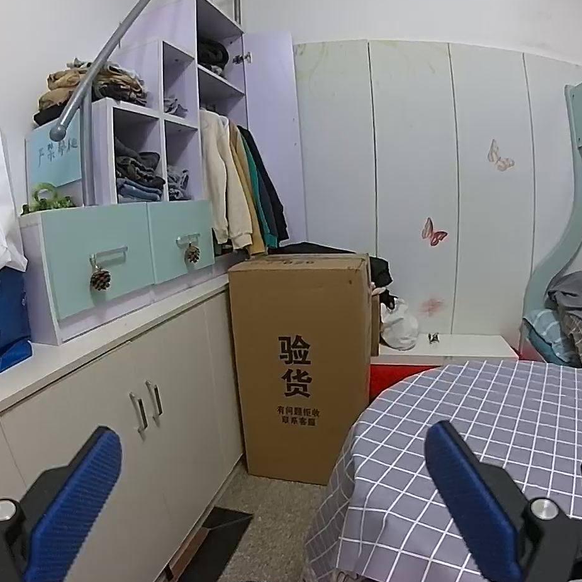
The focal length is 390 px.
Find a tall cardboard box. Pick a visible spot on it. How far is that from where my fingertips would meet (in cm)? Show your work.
Where the fingertips would meet: at (270, 422), depth ~ 13.1 cm
Tall cardboard box: at (301, 316), depth ~ 123.2 cm
Ahead = object depth - fingertip depth = 123.2 - 13.1 = 110.1 cm
Right of the fingertips ~ 9.6 cm
Down from the fingertips ~ -5.0 cm
Distance = sqrt(ahead**2 + right**2 + down**2) = sqrt(110.1**2 + 9.6**2 + (-5.0)**2) = 110.6 cm
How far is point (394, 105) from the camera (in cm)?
156.0
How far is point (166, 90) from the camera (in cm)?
126.0
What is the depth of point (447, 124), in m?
1.511
